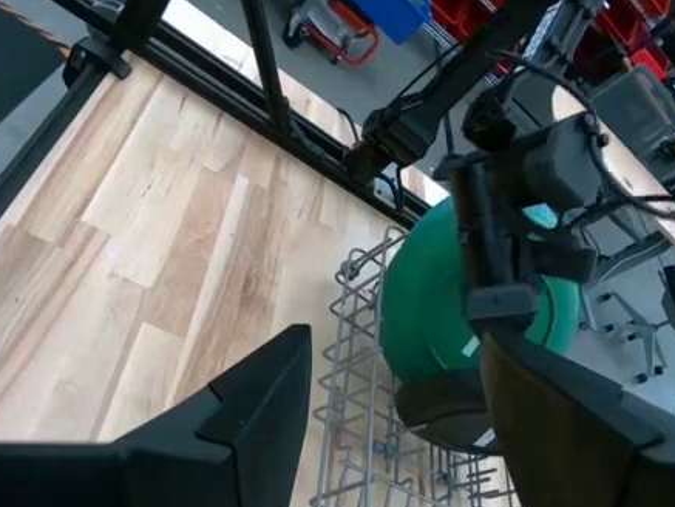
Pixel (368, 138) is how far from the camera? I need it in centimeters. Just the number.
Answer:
73
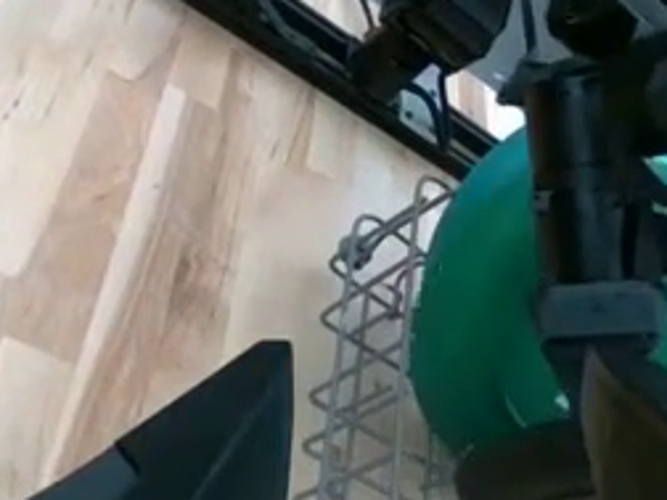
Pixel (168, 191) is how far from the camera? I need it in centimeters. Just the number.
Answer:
59
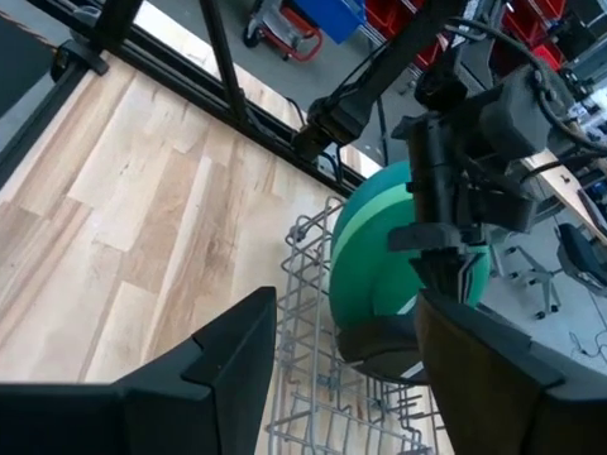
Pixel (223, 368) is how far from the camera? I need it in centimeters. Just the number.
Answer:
6
